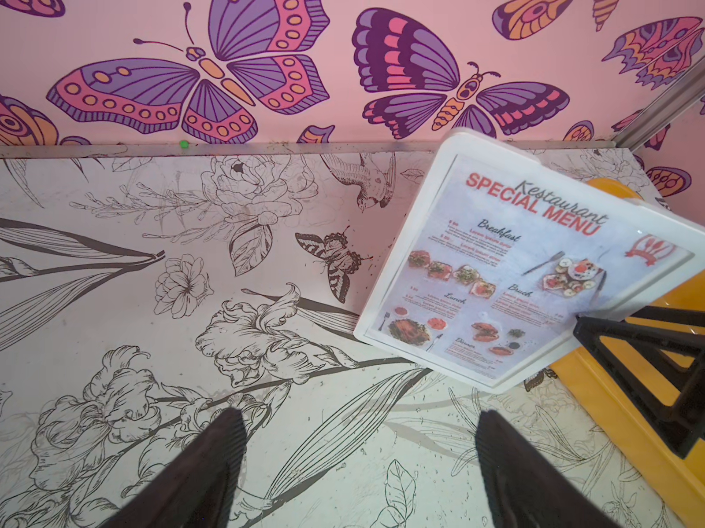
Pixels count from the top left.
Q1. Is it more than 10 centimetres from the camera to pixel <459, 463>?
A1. yes

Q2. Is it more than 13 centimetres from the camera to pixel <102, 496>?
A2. yes

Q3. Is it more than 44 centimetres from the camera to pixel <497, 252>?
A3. no

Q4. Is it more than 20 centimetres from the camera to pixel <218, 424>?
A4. no

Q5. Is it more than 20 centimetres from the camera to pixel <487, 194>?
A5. no

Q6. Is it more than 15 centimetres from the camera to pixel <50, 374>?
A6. yes

